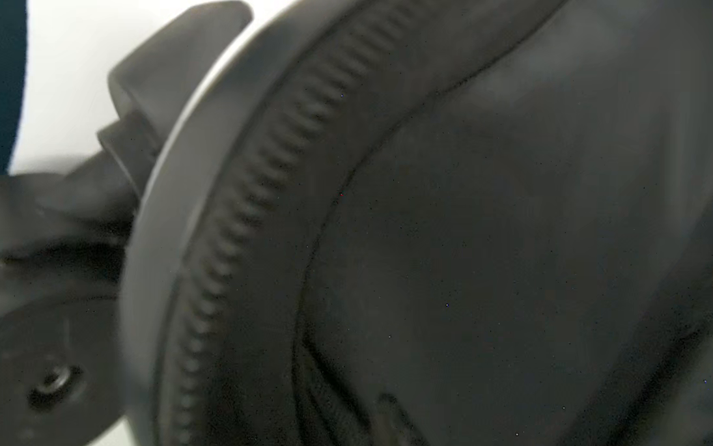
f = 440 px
Question: How far is the surface at (649, 428) from me, looking through this camera in m? Roughly is fine.
Answer: 0.33

Question: Pick the nearer of the surface at (674, 416) and the lid wheel at pixel (4, 381).
Answer: lid wheel at pixel (4, 381)

Question: Depth of the surface at (99, 14) from the viewer in m? Roughly is fine.
Answer: 0.10

Question: Of the two, the surface at (697, 346) and the surface at (71, 420), which one is farther back?
Answer: surface at (697, 346)

